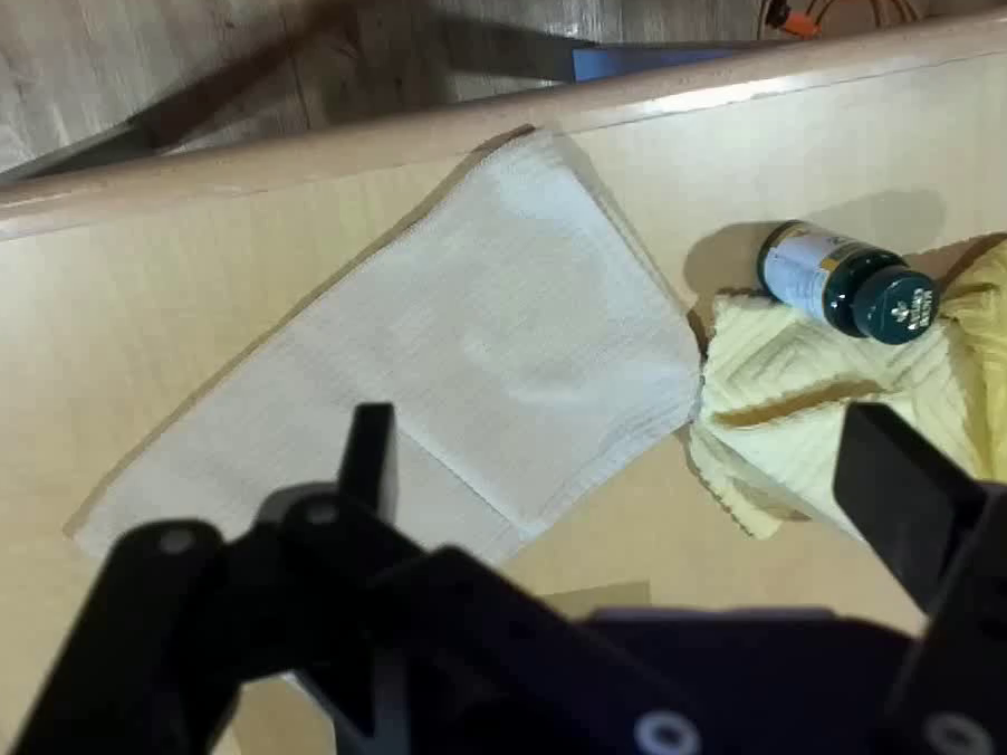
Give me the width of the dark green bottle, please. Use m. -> around 0.046 meters
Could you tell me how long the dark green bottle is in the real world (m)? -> around 0.107 meters
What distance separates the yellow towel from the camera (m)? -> around 0.486 meters
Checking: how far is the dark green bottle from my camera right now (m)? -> around 0.439 meters
